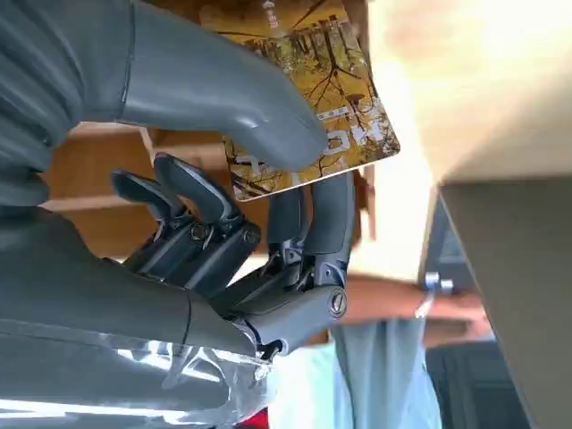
**Question:** I wonder if the spot at pixel (470, 141) is further away from the camera than the spot at pixel (399, 250). Reply YES or NO.
**Answer:** NO

**Question:** From the spot at pixel (382, 71), how far is the spot at pixel (470, 141)? Report lengths in mm. No need to be exact. Leave out the unit.
**Answer:** 110

**Question:** Which is farther away in this picture, the spot at pixel (441, 256) or the spot at pixel (522, 256)?
**Answer:** spot at pixel (441, 256)

**Question:** is the spot at pixel (382, 71) closer than 100mm to the camera
Reply YES or NO.
**Answer:** NO

**Question:** Can you tell if the spot at pixel (390, 387) is more than 400mm away from the camera? Reply YES or NO.
**Answer:** YES

**Question:** distance camera the spot at pixel (522, 383)
Report lengths in mm. No need to be exact. Leave out the unit.
**Answer:** 172

